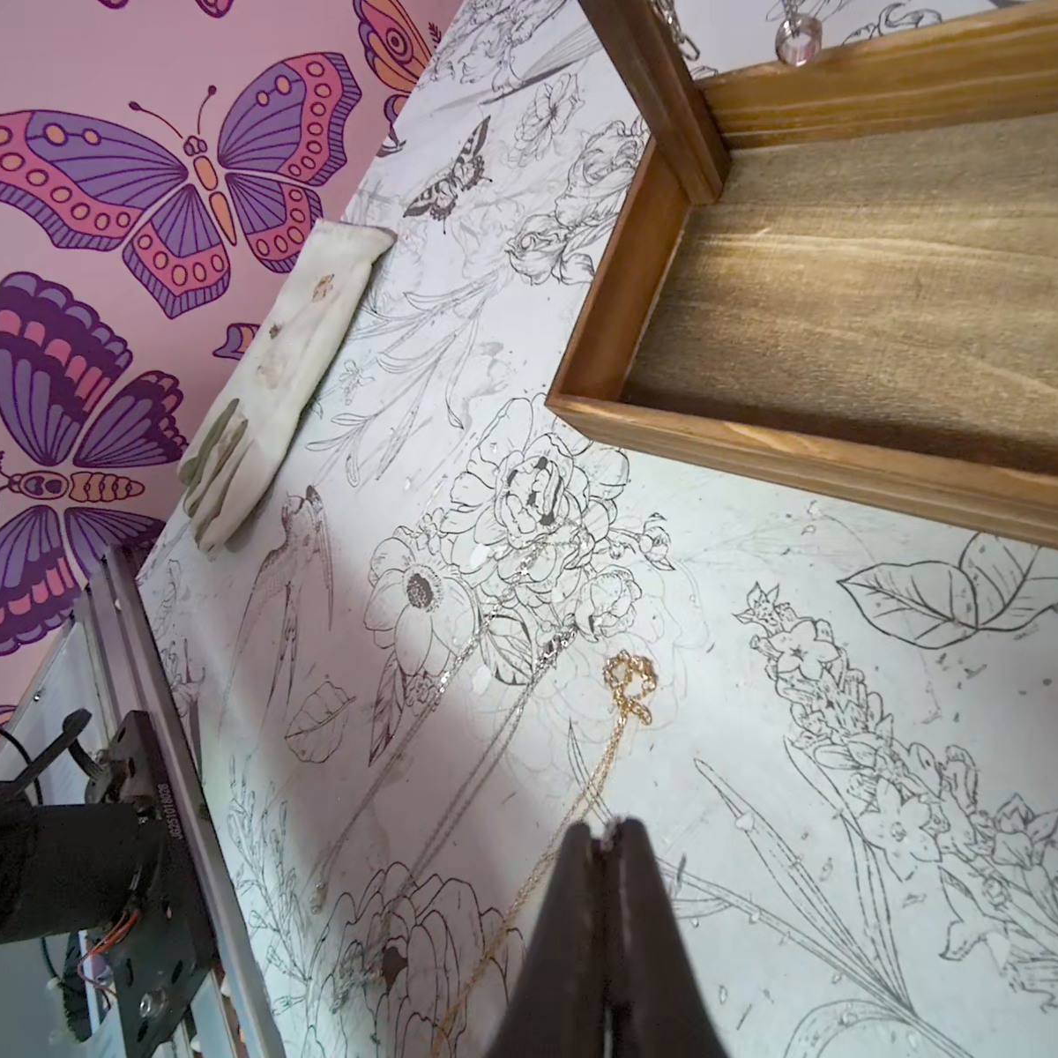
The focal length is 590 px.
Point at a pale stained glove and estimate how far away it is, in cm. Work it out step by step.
Position in the image: (238, 450)
Opposite edges: (194, 533), (355, 225)
Span in the image = √((355 - 194)² + (533 - 225)²) = 348 px
Real span ≈ 25.1 cm
Distance = focal length · real span / span in the image = 590 · 25.1 / 348 = 42.6 cm
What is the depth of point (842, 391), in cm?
21.6
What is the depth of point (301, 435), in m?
0.432
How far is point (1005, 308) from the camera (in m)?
0.195
